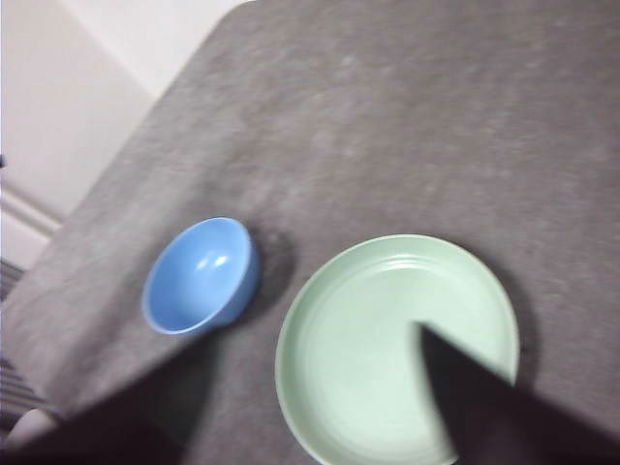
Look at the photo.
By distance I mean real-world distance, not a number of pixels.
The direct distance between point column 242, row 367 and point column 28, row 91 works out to one hundred nineteen centimetres.
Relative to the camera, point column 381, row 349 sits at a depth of thirty-seven centimetres.
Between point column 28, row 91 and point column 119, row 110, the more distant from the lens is point column 119, row 110.
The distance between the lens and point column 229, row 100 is seventy-three centimetres.
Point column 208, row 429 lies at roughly forty-two centimetres from the camera.
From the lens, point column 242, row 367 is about forty-three centimetres away.
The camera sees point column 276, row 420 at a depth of thirty-nine centimetres.
